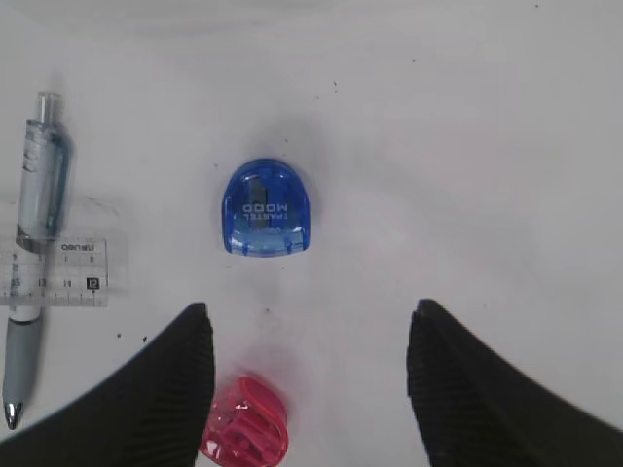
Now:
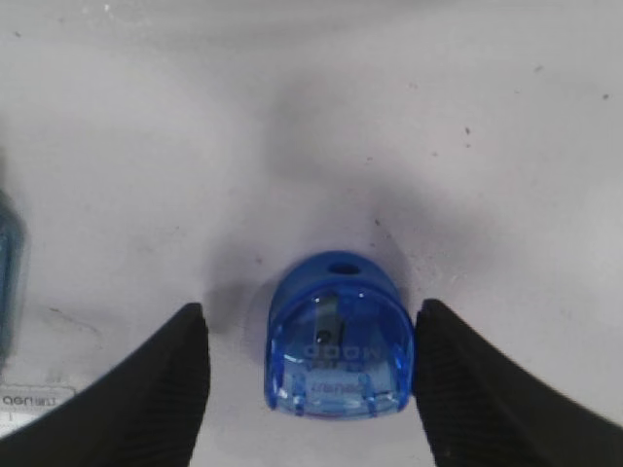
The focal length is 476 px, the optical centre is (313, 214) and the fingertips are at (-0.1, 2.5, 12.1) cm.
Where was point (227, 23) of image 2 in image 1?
out of view
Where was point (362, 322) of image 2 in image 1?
[277, 189]
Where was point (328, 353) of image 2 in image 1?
[257, 209]
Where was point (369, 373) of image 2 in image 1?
[284, 224]
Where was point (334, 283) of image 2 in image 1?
[258, 167]
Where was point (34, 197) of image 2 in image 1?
[79, 125]
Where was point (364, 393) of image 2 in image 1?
[284, 241]
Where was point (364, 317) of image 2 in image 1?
[278, 186]
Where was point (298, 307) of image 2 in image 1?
[238, 183]
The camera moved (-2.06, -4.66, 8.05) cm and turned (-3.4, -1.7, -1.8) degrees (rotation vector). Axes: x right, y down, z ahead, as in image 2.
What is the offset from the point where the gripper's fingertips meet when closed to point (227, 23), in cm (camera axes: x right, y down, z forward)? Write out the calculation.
Same point in image 1: out of view, so can't triangulate
Estimated depth: about 10.8 cm
Right of the camera = (x - centre x) * depth / focal length = (227 - 313) * 10.8 / 476 = -2.0 cm
Down from the camera = (y - centre y) * depth / focal length = (23 - 214) * 10.8 / 476 = -4.3 cm
Offset = (right, down, depth) - fingertips = (-2.0, -4.3, 10.8) - (-0.1, 2.5, 12.1) = (-1.9, -6.8, -1.3) cm
Between the fingers? no
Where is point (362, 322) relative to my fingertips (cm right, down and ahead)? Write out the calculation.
Same point in image 1: (277, 189)
Lens distortion: small
Corrected for the turn = (277, 189) rotated by (3.4, 1.7, 1.8) degrees = (292, 160)
Shift in y = 160 - 322 = -162 px
Pixels from centre = 160 - 214 = -54 px
Depth = (focal length * move down - pixels from centre * move ahead) / shift = (476 * (-4.66) - (-54) * 8.05) / (-162) = (-2218.16 - (-434.7)) / (-162) = -1783.46 / (-162) = 11.0 cm
Right of the camera = (x - centre x) * depth / focal length = (362 - 313) * 11.0 / 476 = 1.1 cm
Down from the camera = (y - centre y) * depth / focal length = (322 - 214) * 11.0 / 476 = 2.5 cm
Offset = (right, down, depth) - fingertips = (1.1, 2.5, 11.0) - (-0.1, 2.5, 12.1) = (1.2, 0.0, -1.1) cm
Between the fingers? yes
